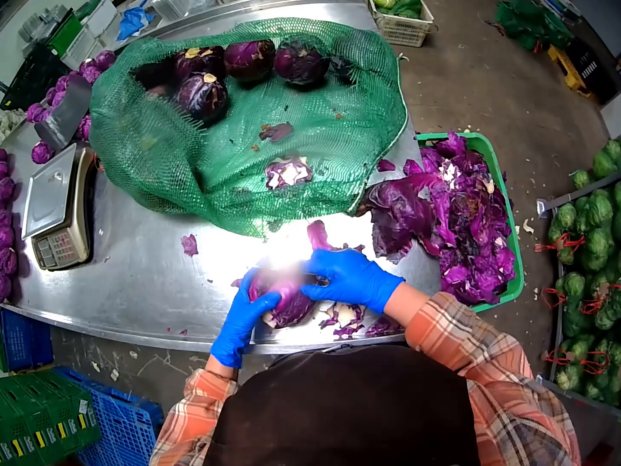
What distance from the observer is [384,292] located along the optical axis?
339 mm

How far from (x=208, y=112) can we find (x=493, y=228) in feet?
2.776

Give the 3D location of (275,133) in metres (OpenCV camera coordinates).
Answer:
(-0.077, -0.222, 0.557)

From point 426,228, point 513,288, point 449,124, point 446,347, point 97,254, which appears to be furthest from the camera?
point 449,124

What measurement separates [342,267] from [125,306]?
0.540m

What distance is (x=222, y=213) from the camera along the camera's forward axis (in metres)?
0.466

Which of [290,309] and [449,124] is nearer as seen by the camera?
[290,309]

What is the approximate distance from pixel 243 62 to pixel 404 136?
402 mm

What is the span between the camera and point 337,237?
49.5cm

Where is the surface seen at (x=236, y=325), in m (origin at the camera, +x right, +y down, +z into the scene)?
(-0.113, 0.141, 0.376)

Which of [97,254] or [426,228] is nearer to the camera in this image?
[426,228]

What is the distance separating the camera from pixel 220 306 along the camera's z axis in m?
0.508

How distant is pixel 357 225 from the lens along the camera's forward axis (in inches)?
19.66

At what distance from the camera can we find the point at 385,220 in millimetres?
494

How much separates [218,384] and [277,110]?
0.566 m

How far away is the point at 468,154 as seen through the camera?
75.3cm

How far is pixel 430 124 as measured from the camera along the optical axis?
4.289 feet

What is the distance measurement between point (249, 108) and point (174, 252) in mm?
368

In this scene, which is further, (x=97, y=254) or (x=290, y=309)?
(x=97, y=254)

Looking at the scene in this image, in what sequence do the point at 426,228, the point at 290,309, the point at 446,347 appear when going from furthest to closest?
the point at 426,228
the point at 290,309
the point at 446,347

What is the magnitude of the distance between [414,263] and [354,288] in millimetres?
206

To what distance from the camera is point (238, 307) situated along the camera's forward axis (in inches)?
15.38

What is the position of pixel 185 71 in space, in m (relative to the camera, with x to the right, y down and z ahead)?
(-0.291, -0.384, 0.489)
